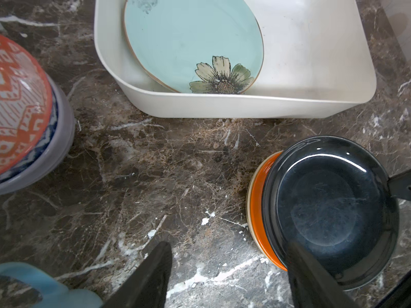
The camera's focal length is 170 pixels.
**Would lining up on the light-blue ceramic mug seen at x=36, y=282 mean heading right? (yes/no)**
no

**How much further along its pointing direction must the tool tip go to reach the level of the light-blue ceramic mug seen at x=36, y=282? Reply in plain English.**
The approach depth from the fingertips to the light-blue ceramic mug seen at x=36, y=282 is about 2.2 centimeters.

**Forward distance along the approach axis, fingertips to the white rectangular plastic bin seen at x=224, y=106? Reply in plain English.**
Ignoring sideways offset, the white rectangular plastic bin seen at x=224, y=106 is ahead of the fingertips along the gripper's axis by 14.4 centimeters.

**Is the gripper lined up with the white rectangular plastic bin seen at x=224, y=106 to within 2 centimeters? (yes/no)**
no

